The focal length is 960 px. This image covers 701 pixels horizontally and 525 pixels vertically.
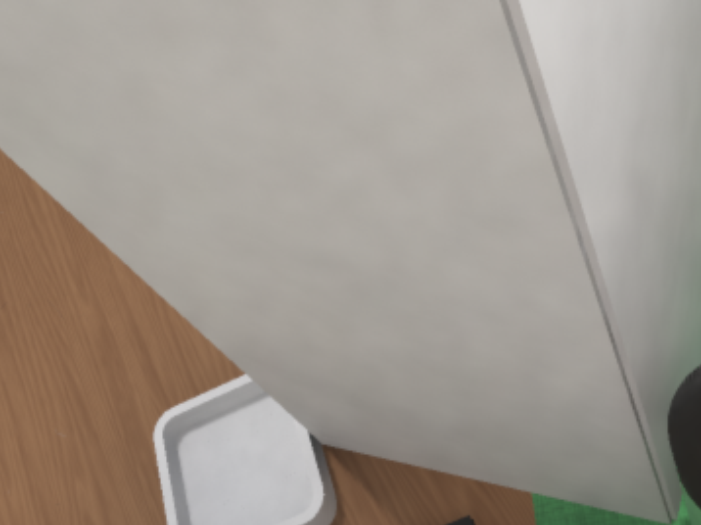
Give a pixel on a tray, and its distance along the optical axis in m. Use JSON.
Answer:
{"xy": [239, 478], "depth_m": 0.712}

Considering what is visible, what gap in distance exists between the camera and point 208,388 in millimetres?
767

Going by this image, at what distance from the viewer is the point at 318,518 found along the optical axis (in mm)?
656

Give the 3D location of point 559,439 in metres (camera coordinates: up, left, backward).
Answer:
(-0.095, -0.111, -0.515)

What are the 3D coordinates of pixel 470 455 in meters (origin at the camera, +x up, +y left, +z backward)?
(-0.120, -0.075, -0.599)

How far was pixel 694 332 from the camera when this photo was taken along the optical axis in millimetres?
564

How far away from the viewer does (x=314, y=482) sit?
663 millimetres

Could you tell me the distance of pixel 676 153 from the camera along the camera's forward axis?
448 millimetres

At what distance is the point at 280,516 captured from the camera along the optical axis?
2.245 feet

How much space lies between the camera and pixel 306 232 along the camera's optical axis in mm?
385

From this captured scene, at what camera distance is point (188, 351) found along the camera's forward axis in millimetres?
793
